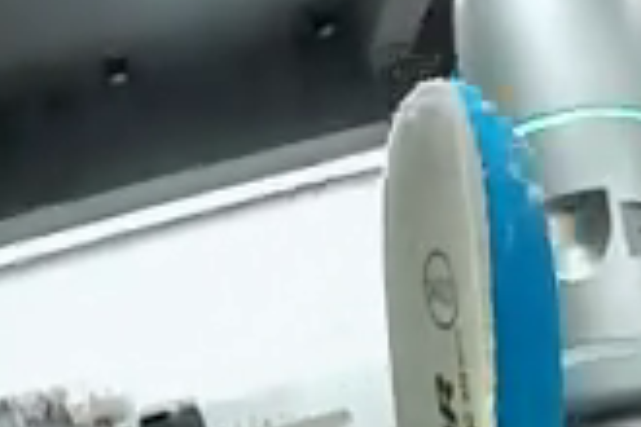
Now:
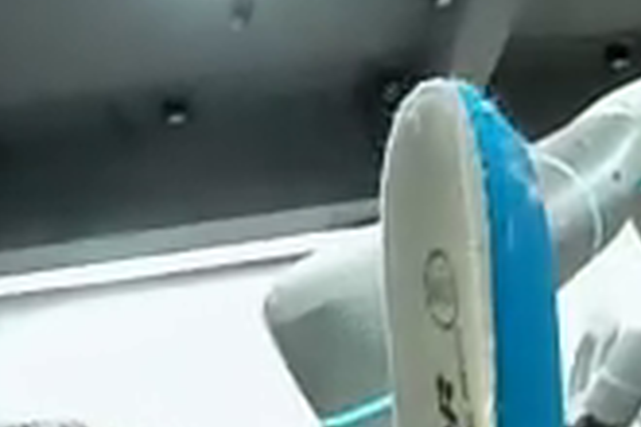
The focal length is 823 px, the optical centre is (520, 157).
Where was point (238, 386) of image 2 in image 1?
[205, 333]
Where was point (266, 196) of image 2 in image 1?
[214, 147]
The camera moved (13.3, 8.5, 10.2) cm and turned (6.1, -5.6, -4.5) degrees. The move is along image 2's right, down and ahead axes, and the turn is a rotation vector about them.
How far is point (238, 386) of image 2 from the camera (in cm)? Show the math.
In image 1: (205, 333)
Lens distortion: too large to triangulate
Estimated depth: about 448.4 cm
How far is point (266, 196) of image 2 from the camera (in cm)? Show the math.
In image 1: (214, 147)
Lens distortion: too large to triangulate
Estimated depth: about 454.3 cm
